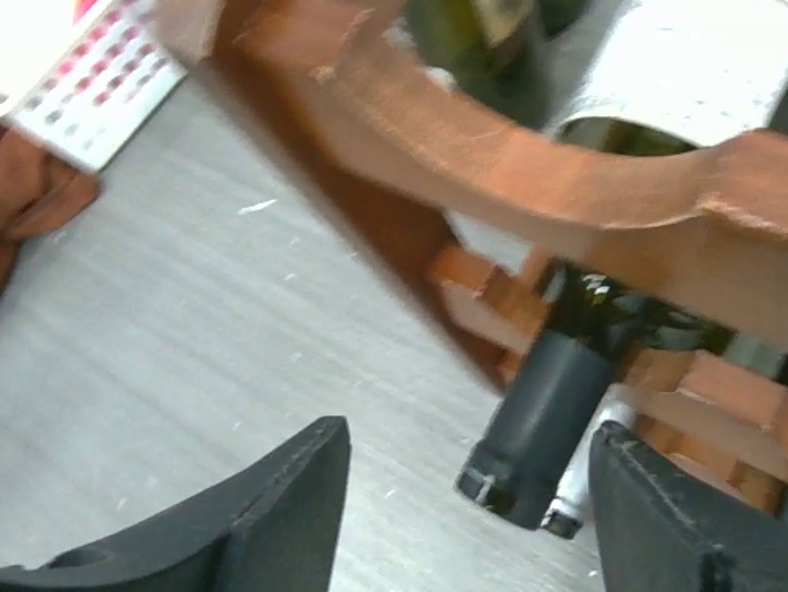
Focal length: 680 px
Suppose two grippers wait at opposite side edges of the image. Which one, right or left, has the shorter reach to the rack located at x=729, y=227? right
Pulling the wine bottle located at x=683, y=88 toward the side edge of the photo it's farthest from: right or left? left
